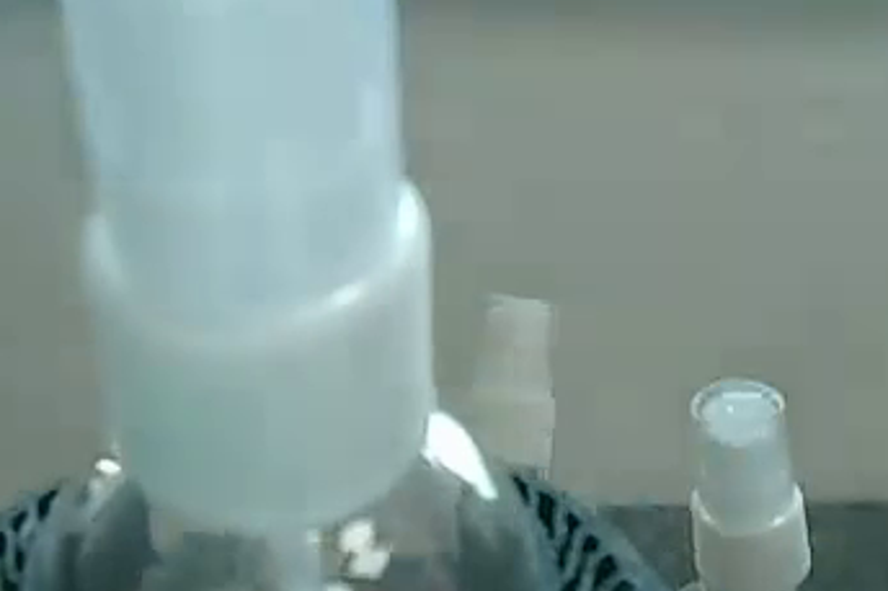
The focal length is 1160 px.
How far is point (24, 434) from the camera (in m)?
0.47
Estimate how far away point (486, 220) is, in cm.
45.5
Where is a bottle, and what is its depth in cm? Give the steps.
Location: (752, 545)
Edges: (688, 586), (809, 560)
Size in the image = √((809 − 688)² + (586 − 560)²) = 124 px
True size ≈ 2.5 cm
Depth = focal length × true size / size in the image = 1160 × 2.5 / 124 = 23.4 cm
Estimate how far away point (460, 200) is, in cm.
45.2
